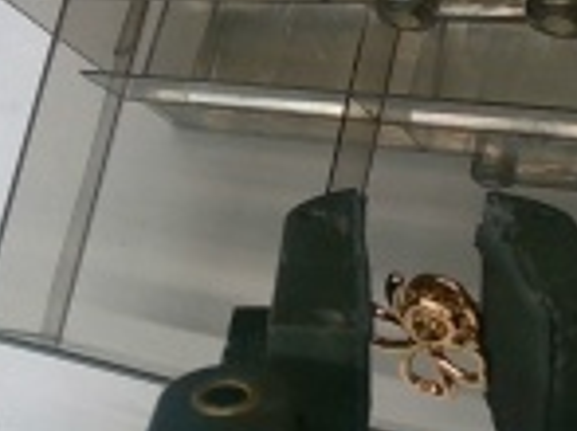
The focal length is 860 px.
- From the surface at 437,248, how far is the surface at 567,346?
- 141 millimeters
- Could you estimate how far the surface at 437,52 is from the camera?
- 225 millimeters
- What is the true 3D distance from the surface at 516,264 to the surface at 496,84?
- 138 millimeters
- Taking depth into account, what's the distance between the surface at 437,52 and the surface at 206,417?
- 173 millimeters
